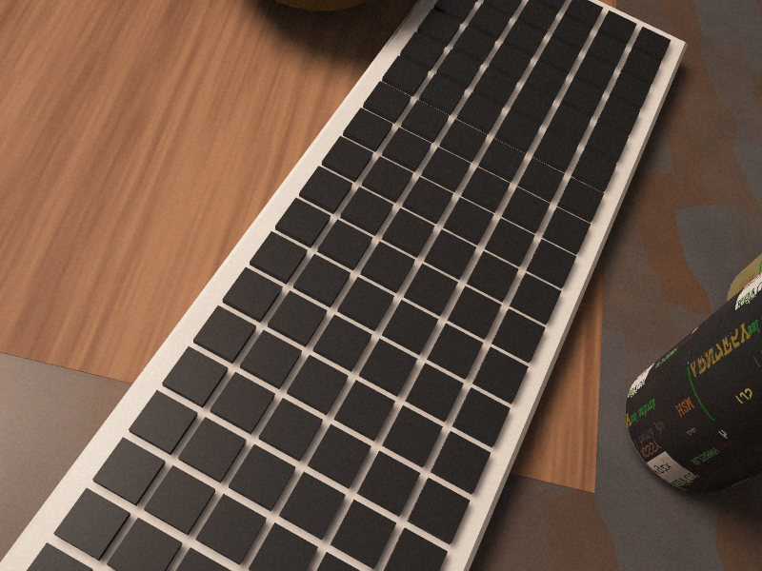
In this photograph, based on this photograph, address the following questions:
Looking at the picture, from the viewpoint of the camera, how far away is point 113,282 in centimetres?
30.2

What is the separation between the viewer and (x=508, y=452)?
0.922 feet

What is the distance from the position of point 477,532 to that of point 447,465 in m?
0.024

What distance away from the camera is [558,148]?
352 millimetres

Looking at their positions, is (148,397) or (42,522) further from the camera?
(148,397)

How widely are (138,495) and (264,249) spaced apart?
10.0 centimetres

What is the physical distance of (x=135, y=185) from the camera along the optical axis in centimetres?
32.5

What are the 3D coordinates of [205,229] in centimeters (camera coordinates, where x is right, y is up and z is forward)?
(-7.1, 2.3, 32.0)

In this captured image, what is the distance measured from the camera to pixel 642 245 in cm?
35.6

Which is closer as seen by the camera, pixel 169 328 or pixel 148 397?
pixel 148 397

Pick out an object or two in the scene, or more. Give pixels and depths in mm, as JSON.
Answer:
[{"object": "keyboard", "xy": [380, 311], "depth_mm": 296}]

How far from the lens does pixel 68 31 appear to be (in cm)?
35.8

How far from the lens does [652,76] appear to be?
1.264ft

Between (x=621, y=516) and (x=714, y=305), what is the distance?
0.361 feet

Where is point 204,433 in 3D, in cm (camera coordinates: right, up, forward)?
(-5.9, -4.9, 26.3)

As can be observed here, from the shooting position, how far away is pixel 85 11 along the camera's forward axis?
0.366 metres

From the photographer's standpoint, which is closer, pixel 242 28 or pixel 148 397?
pixel 148 397

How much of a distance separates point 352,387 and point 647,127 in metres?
0.198
